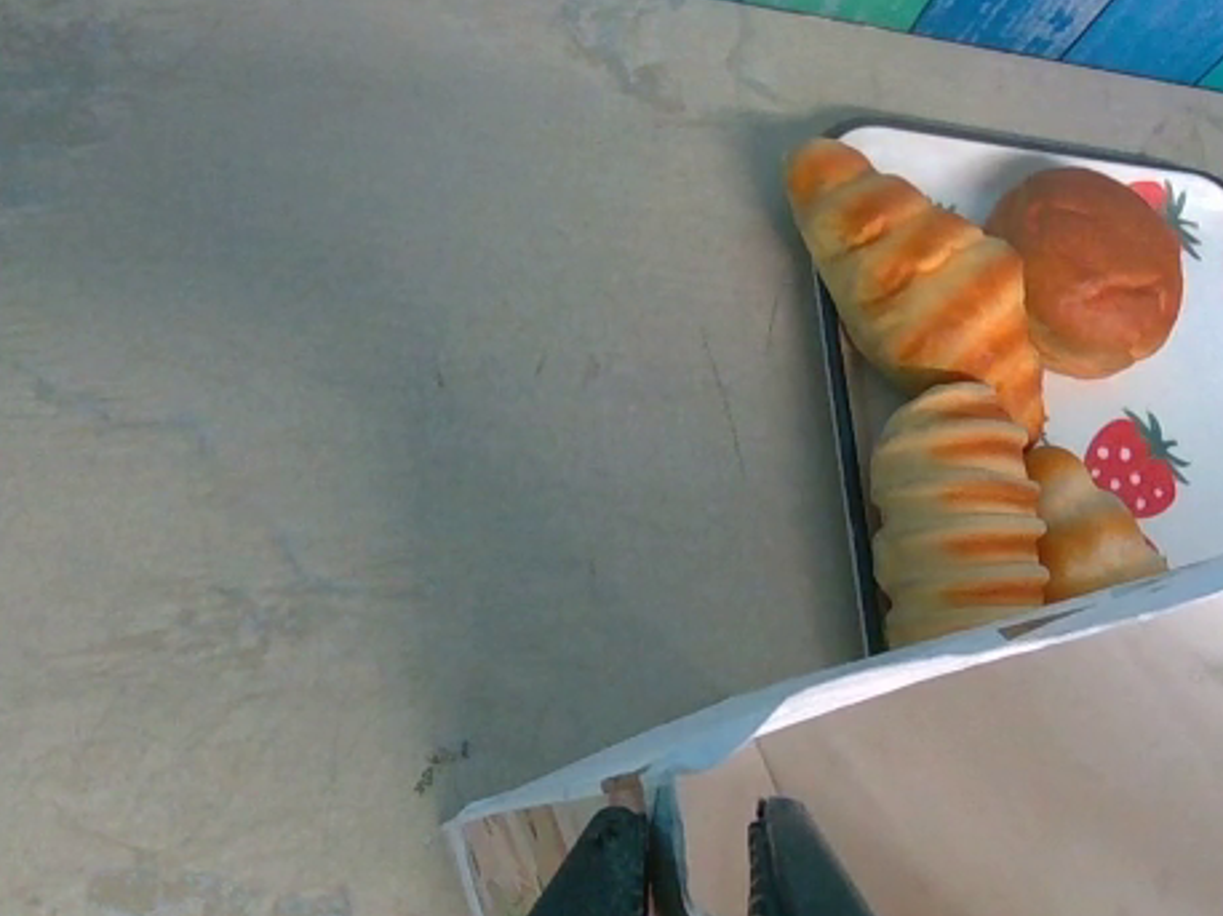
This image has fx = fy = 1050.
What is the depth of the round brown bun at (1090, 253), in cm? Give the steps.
Physical size ≈ 9.2 cm
Edges: (1057, 168), (1134, 362)
Size in the image = √((1134 - 1057)² + (362 - 168)²) = 209 px
Distance from the camera = focal length · physical size / size in the image = 1050 · 9.2 / 209 = 46.2 cm
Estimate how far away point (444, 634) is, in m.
0.35
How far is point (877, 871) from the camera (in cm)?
32.0
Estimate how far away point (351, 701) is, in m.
0.33
